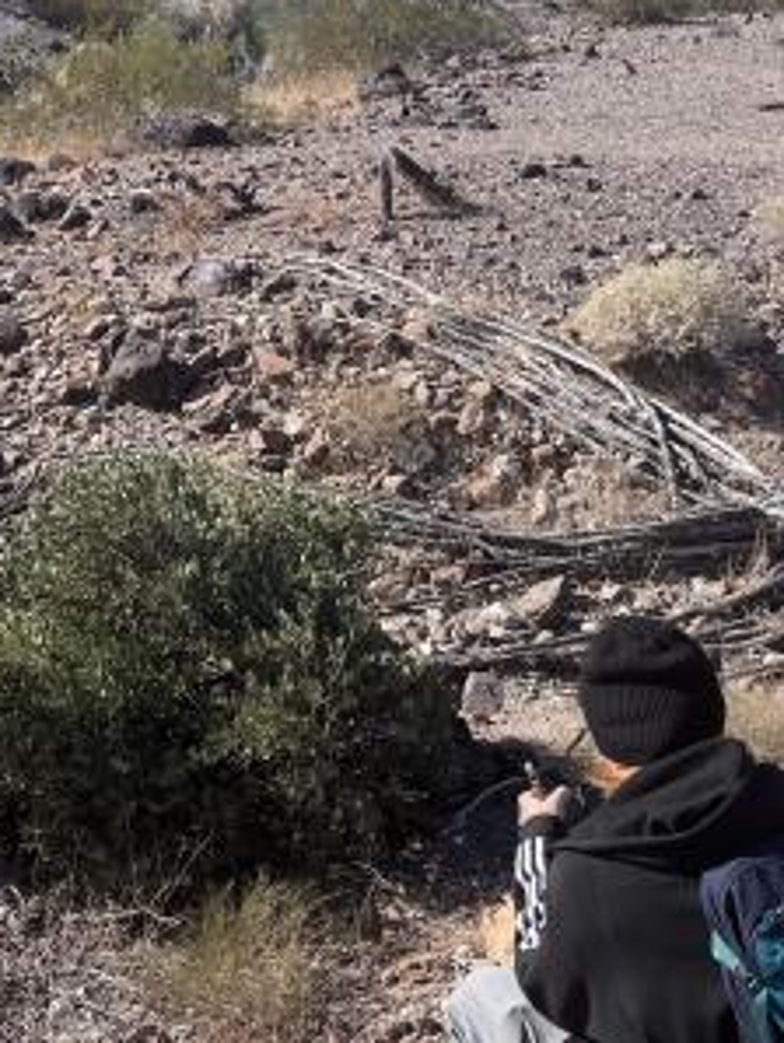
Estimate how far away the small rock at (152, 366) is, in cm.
705.5
